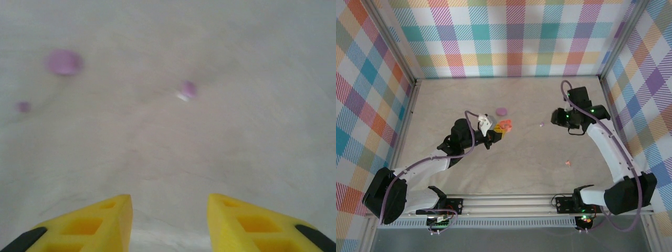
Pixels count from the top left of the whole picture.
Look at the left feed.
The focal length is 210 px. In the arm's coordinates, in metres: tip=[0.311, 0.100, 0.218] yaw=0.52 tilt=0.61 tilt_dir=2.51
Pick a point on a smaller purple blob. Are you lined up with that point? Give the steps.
Smaller purple blob: pixel (23, 106)
Going straight down, the gripper lands at: (209, 163)
Offset right in the image ~ -0.352 m
Offset up in the image ~ 0.107 m
Image right, in the arm's axes = (cos(yaw), sin(yaw)) = (cos(0.52), sin(0.52)) = (0.868, 0.497)
Image up, in the arm's axes = (-sin(yaw), cos(yaw)) = (-0.497, 0.868)
Move = offset right * image right + offset up * image up = -0.352 * (0.868, 0.497) + 0.107 * (-0.497, 0.868) = (-0.359, -0.082) m
New position = tip + move = (0.311, 0.100) + (-0.359, -0.082) = (-0.048, 0.018) m
Length of the move = sqrt((-0.359)**2 + (-0.082)**2) = 0.368 m
Lined up (within 0.02 m)? 0.368 >= 0.02, so no
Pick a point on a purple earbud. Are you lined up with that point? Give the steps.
Purple earbud: pixel (187, 89)
Going straight down, the gripper lands at: (209, 163)
Offset right in the image ~ -0.027 m
Offset up in the image ~ 0.109 m
Image right, in the arm's axes = (cos(yaw), sin(yaw)) = (cos(0.52), sin(0.52)) = (0.868, 0.497)
Image up, in the arm's axes = (-sin(yaw), cos(yaw)) = (-0.497, 0.868)
Move = offset right * image right + offset up * image up = -0.027 * (0.868, 0.497) + 0.109 * (-0.497, 0.868) = (-0.078, 0.081) m
New position = tip + move = (0.311, 0.100) + (-0.078, 0.081) = (0.233, 0.181) m
Length of the move = sqrt((-0.078)**2 + 0.081**2) = 0.112 m
Lined up (within 0.02 m)? 0.112 >= 0.02, so no
